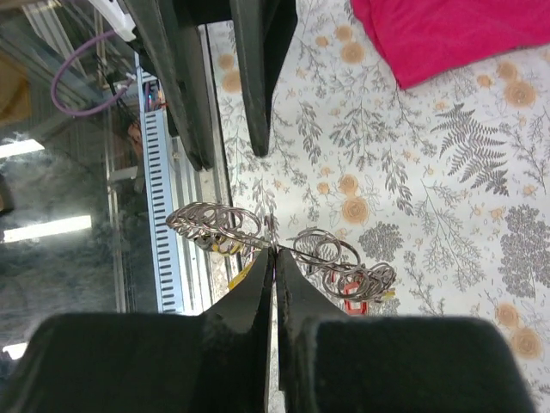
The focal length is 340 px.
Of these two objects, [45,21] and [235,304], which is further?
[45,21]

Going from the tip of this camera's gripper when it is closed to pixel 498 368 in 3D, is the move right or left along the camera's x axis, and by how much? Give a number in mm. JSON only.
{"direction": "right", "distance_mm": 21}

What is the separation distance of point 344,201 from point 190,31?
1.308ft

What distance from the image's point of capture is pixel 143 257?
0.518 meters

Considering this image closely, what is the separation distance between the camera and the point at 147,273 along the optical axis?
1.682 feet

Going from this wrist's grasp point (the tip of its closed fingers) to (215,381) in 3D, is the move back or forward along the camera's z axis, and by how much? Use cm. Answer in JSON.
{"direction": "back", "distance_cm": 11.6}

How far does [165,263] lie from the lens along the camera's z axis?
1.681 feet

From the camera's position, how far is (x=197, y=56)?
0.143 metres

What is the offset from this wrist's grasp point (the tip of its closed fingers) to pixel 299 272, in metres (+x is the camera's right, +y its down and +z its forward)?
(0.008, 0.002, -0.039)

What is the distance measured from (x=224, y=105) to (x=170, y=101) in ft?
1.523

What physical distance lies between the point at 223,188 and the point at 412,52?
361 millimetres

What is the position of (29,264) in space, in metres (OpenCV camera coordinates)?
(-0.397, 0.087, 0.532)

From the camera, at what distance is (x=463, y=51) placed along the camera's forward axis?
1.687ft

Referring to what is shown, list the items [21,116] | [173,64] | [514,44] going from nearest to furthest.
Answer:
[173,64]
[514,44]
[21,116]

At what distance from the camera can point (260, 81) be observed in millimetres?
111

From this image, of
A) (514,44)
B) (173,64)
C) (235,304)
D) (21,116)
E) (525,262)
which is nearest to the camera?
(235,304)

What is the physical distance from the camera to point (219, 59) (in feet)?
1.866

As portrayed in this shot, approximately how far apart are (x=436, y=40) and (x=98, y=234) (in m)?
0.613

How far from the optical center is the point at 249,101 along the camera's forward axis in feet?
0.373

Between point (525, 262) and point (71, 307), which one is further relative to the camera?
point (71, 307)

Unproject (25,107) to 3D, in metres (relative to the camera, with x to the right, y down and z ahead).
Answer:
(-0.445, -0.182, 0.586)

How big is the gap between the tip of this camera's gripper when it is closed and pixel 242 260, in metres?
0.364

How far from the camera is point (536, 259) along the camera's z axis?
468mm

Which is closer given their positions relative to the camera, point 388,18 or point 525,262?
point 525,262

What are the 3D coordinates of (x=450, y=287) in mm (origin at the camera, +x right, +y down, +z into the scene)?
(244, 109, 471)

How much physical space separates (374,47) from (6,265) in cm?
69.3

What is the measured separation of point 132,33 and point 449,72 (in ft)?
1.527
